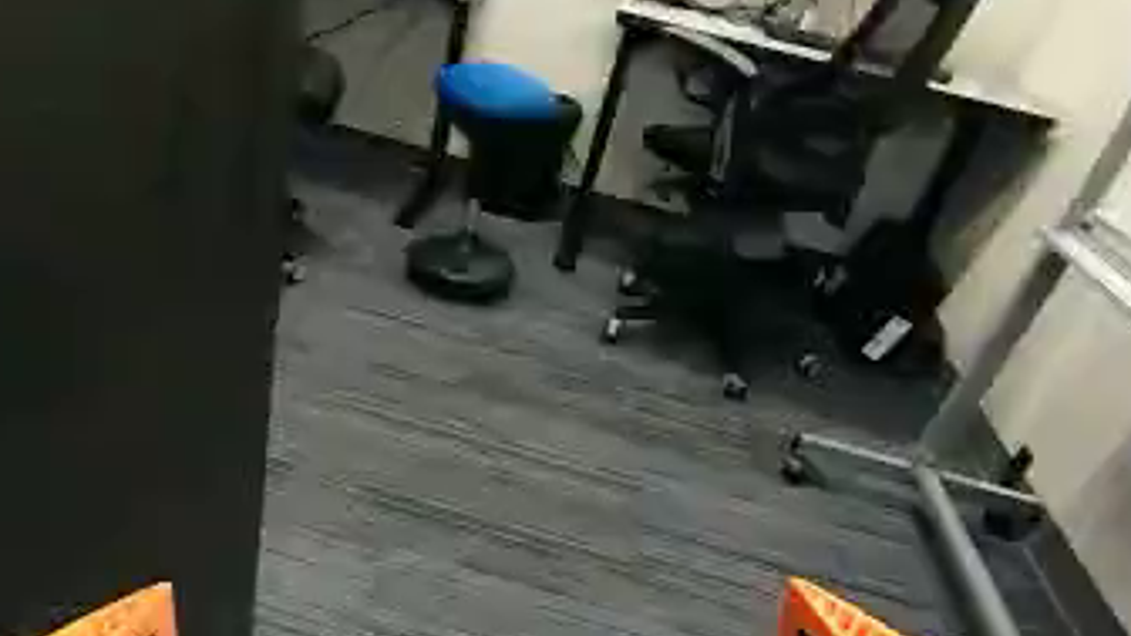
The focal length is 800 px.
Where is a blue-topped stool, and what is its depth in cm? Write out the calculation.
Location: (513, 119)
Edge pixels: (473, 302), (514, 70)
Size in the image = √((514 − 473)² + (302 − 70)²) = 236 px
True size ≈ 61.7 cm
Depth = focal length × true size / size in the image = 800 × 61.7 / 236 = 209.2 cm
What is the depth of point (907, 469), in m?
1.819
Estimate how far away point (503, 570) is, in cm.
144.1
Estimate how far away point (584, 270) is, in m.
2.657
